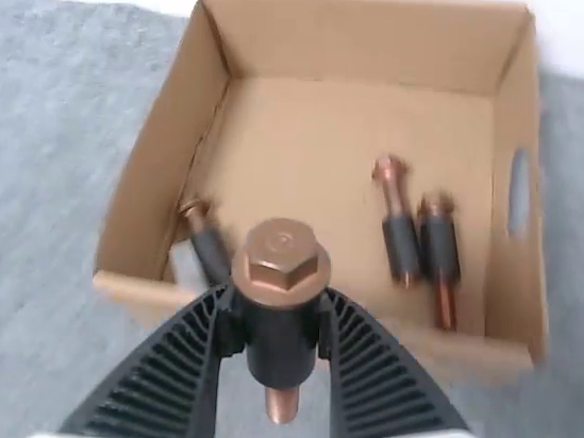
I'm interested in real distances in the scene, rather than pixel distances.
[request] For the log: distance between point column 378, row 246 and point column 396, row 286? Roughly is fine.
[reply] Approximately 27 millimetres.
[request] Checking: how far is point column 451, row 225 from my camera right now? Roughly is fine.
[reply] About 270 millimetres.
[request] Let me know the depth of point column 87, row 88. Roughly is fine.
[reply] Point column 87, row 88 sits about 365 millimetres away.
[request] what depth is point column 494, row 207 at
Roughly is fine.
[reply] Its depth is about 283 millimetres.
